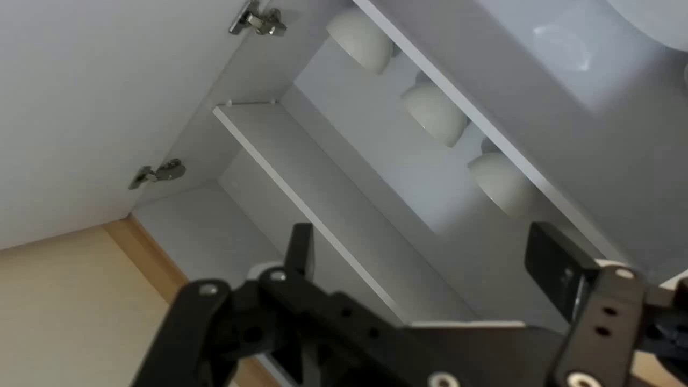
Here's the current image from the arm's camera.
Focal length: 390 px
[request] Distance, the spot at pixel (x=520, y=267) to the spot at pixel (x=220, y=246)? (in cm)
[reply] approximately 66.0 cm
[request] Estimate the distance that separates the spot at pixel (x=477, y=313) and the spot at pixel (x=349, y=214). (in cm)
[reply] approximately 37.8 cm
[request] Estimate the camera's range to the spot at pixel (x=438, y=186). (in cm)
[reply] approximately 84.5 cm
